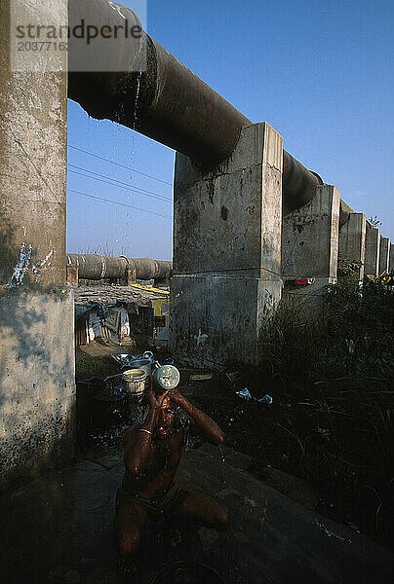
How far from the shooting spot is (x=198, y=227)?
16.6 feet

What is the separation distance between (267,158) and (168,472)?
408 cm

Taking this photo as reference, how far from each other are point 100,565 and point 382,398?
94.6 inches

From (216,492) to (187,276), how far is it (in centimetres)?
336

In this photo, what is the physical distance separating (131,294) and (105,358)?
5291 mm

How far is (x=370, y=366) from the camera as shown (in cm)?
370

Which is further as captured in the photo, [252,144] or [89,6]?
[252,144]

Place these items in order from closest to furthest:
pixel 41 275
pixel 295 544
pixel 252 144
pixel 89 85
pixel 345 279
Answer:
1. pixel 295 544
2. pixel 41 275
3. pixel 89 85
4. pixel 252 144
5. pixel 345 279

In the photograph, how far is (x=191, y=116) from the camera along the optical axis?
3.65 m

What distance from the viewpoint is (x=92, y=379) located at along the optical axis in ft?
11.3

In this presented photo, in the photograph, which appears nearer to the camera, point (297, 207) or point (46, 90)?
point (46, 90)

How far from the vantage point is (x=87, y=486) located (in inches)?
86.7

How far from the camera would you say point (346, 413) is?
2979 millimetres

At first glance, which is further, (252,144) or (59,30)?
(252,144)

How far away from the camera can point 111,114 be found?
3270 millimetres

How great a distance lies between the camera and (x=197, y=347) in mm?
4980

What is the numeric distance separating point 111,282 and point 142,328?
6.15 meters

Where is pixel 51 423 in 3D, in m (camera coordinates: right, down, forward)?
(-1.04, 0.94, 2.26)

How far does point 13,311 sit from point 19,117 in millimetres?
1268

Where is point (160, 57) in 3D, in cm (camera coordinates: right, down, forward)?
(-36, -232, 316)

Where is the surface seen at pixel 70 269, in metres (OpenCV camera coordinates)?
(-4.89, -0.89, 12.33)

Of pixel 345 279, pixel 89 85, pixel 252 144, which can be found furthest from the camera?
pixel 345 279

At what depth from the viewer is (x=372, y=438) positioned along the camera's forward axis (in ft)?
8.08
